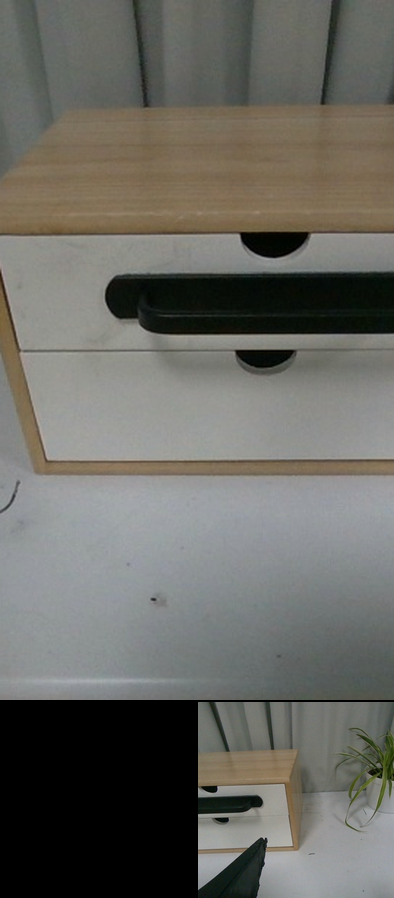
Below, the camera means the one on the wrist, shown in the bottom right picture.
range to the handle at (x=220, y=804) from gripper tips:
12 inches.
